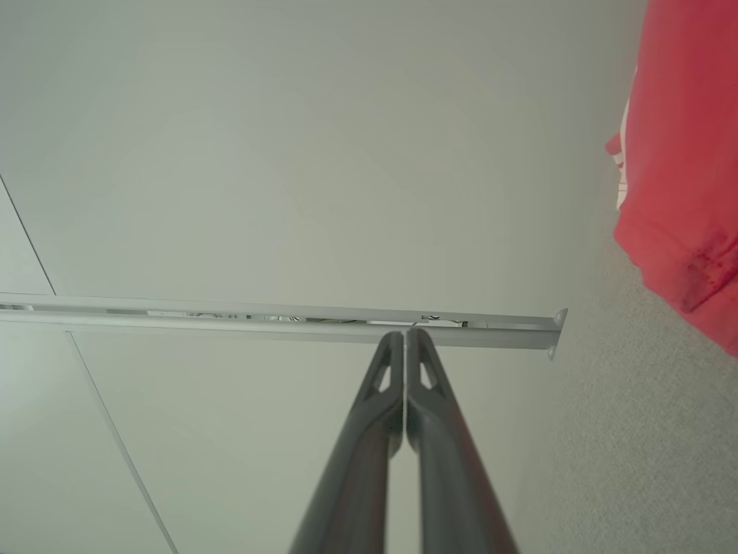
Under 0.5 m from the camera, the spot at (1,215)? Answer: No.
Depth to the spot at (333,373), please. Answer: 0.814 m.
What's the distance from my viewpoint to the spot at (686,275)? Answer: 0.111 m.
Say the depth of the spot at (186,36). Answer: 0.574 m.
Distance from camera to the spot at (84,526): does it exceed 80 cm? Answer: Yes.
